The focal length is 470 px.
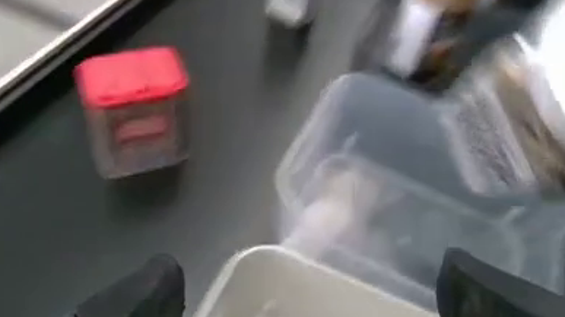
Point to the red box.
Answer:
[133,107]

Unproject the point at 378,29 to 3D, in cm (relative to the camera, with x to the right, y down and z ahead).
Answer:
(9.1, -12.2, 46.4)

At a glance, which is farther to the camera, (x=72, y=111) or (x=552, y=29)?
(x=72, y=111)

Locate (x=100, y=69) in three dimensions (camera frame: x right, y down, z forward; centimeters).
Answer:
(-12.5, -6.1, 32.4)

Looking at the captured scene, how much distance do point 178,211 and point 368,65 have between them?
0.246m

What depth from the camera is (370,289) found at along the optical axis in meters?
0.253

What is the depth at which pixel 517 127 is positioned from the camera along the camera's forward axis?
0.181 meters

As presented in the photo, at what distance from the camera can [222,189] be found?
0.376m

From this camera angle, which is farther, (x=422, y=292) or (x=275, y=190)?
(x=275, y=190)

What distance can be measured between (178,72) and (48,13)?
5.715 feet

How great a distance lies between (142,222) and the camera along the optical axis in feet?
1.132

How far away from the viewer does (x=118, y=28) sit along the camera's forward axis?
1.558 ft

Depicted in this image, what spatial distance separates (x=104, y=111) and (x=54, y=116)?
115 millimetres

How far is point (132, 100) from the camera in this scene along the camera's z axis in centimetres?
31.5

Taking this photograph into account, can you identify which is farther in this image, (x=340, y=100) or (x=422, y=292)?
(x=340, y=100)

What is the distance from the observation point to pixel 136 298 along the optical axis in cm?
7.6

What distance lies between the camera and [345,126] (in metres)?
0.394

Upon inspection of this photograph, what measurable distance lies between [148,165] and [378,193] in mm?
189

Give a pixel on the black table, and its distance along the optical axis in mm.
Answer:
[15, 234], 323 mm
